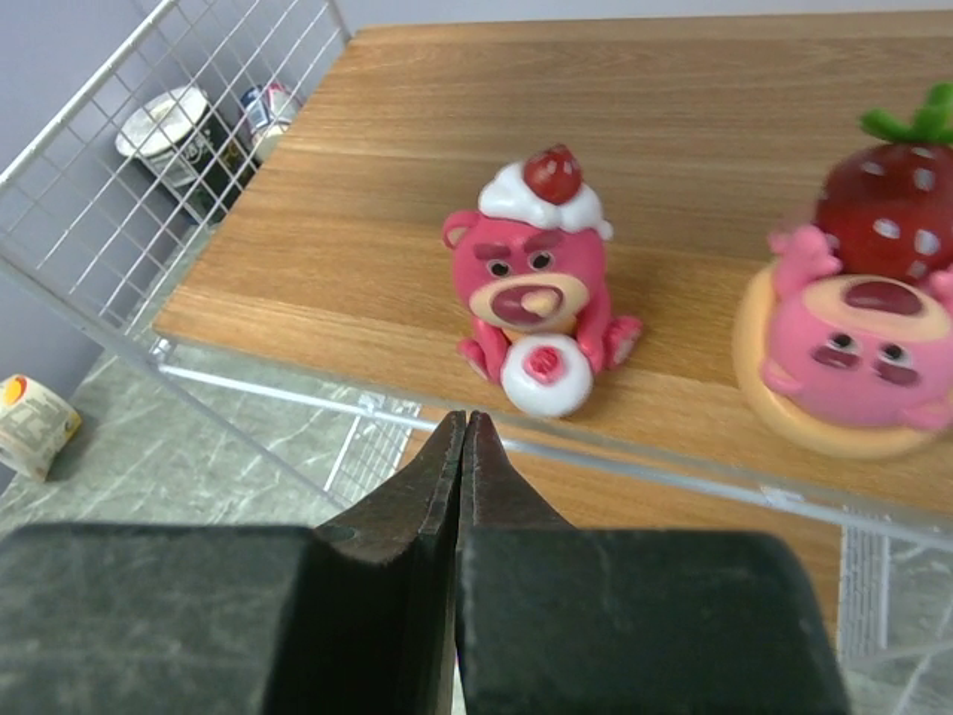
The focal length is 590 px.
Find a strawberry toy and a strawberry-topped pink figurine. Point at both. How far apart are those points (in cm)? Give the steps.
Strawberry toy: at (885, 204), depth ≈ 11.6 cm
Strawberry-topped pink figurine: at (527, 252), depth ≈ 12.9 cm
Difference across the image ≈ 7.1 cm
Depth difference = 12.9 − 11.6 = 1.3 cm
Straight-line distance = √(difference across the image² + depth difference²) = √(7.1² + 1.3²) = 7.2 cm
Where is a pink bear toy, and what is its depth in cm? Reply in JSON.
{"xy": [858, 343], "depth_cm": 11.7}
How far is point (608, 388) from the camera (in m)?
0.164
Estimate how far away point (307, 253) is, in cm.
22.1
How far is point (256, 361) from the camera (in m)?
0.206
